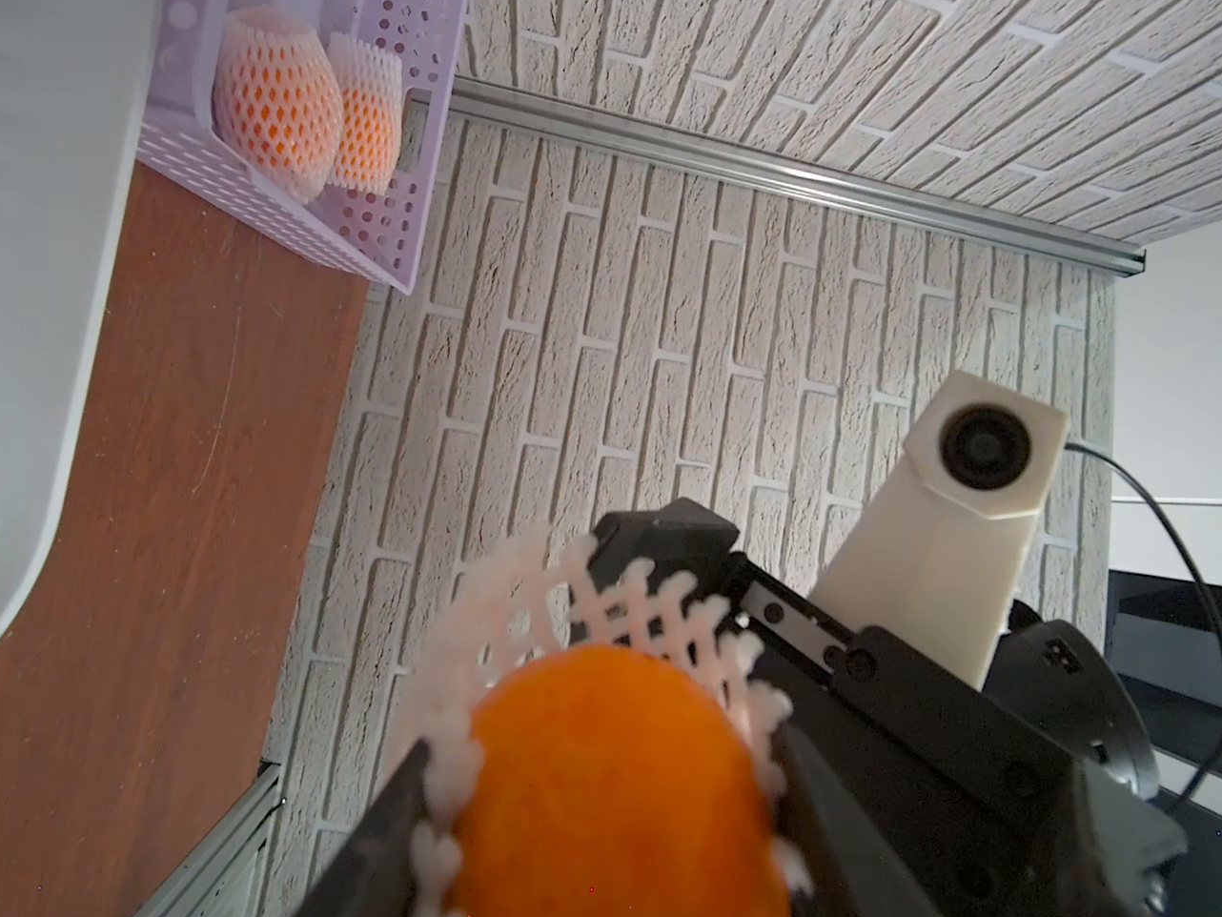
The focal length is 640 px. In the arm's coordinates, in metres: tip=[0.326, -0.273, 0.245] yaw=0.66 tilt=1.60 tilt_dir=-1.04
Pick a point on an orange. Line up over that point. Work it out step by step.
Orange: pixel (619, 798)
Going straight down, the gripper lands at: (439, 733)
Gap right in the picture: about 0.016 m
Gap up in the picture: about 0.014 m (as if seen from straight overhead; perspective puts the point's pixel below the landing spot)
Picture right, in the arm's axes = (cos(yaw), sin(yaw)) = (cos(0.66), sin(0.66)) = (0.790, 0.613)
Picture up, in the arm's axes = (-sin(yaw), cos(yaw)) = (-0.613, 0.790)
Move = gap right * picture right + gap up * picture up = 0.016 * (0.790, 0.613) + 0.014 * (-0.613, 0.790) = (0.004, 0.021) m
Target = tip + move = (0.326, -0.273) + (0.004, 0.021) = (0.330, -0.252) m
Distance to move = sqrt(0.004^2 + 0.021^2) = 0.021 m
Already lined up (within 0.02 m)? 0.021 >= 0.02, so no
